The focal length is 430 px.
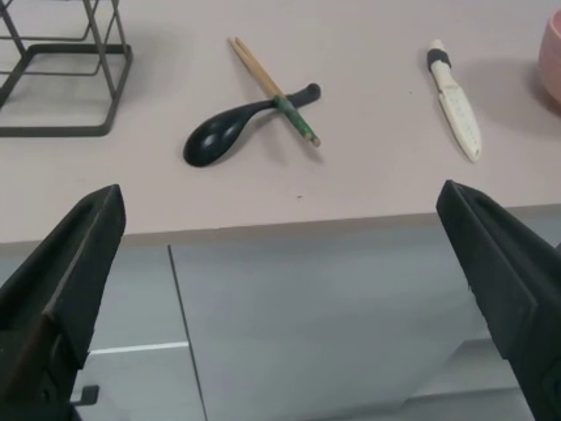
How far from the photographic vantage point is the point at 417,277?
45.7 centimetres

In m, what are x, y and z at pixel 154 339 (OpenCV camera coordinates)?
(-0.149, 0.153, 0.496)

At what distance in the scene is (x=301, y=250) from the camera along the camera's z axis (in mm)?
381

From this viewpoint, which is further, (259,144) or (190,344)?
(190,344)

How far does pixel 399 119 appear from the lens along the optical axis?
43.2 centimetres

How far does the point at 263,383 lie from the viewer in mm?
687

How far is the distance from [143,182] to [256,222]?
103 millimetres

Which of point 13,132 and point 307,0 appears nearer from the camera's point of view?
point 13,132

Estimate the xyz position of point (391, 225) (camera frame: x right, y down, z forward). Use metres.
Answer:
(0.088, 0.012, 0.348)

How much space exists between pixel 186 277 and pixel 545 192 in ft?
1.055

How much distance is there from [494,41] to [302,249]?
40.4cm

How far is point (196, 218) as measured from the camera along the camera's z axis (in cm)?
32.5

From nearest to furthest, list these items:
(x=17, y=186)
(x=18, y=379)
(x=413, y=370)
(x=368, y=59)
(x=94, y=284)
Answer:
(x=18, y=379)
(x=94, y=284)
(x=17, y=186)
(x=368, y=59)
(x=413, y=370)

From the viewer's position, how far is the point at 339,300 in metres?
0.474

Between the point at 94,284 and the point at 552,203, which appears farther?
the point at 552,203

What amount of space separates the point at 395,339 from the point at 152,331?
332 millimetres

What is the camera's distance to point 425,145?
0.407 metres

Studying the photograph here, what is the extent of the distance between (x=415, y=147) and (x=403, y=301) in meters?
0.191

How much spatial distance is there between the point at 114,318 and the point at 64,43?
0.320 m

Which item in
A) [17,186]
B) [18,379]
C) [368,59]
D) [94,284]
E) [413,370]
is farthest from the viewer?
[413,370]

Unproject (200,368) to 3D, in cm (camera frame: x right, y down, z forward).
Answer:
(-11.2, 22.1, 59.1)

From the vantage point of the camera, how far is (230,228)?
32.3cm

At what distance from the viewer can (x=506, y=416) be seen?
0.993m
